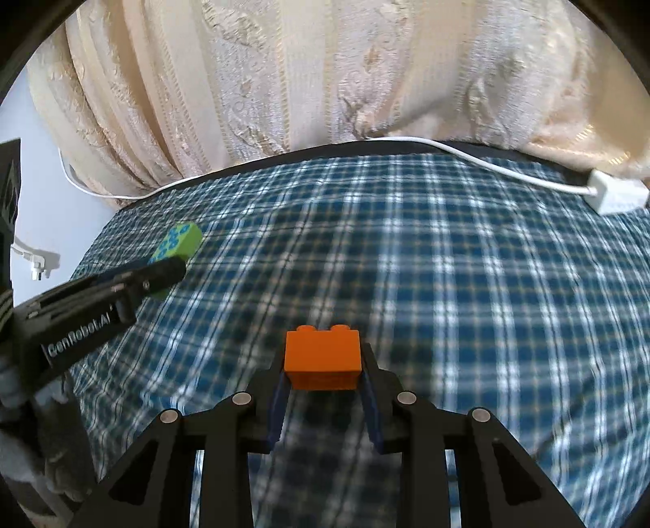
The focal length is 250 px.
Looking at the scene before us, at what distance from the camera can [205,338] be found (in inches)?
6.39

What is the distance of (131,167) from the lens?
0.345 metres

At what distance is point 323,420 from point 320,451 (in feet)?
0.055

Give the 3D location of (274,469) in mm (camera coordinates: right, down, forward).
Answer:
(-27, 94, 101)

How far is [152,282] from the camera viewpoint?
12.0 centimetres

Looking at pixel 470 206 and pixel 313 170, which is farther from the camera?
pixel 313 170

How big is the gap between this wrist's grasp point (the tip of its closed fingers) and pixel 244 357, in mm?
56

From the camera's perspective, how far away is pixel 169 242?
15.5 centimetres

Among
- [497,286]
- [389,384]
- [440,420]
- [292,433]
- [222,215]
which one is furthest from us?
[222,215]

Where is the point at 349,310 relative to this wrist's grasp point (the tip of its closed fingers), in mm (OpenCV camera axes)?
(13, -21, 22)

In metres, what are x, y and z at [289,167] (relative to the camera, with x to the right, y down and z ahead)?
(-0.049, -0.156, 0.300)

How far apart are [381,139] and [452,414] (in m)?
0.327

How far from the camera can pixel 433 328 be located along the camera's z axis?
0.431ft

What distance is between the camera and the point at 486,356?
113 millimetres

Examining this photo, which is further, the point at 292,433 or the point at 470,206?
the point at 470,206

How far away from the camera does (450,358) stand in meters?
0.119

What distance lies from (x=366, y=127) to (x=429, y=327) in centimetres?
27.2

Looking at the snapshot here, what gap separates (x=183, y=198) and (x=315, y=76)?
0.275m

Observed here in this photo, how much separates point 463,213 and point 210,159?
0.394 metres

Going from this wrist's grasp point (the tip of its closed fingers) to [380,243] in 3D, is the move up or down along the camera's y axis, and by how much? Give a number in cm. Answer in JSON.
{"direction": "up", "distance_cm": 6.7}

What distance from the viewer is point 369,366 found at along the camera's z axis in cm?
9.3

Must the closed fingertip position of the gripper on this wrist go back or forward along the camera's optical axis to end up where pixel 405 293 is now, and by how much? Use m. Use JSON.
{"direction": "forward", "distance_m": 0.021}

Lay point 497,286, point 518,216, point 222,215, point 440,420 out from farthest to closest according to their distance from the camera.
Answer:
point 222,215 → point 518,216 → point 497,286 → point 440,420

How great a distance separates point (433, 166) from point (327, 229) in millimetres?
146

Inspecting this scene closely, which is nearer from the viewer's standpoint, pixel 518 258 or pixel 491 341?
pixel 491 341

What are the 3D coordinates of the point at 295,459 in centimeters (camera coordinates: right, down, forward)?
(-1.6, 8.7, 10.3)

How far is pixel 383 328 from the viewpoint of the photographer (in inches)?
5.49
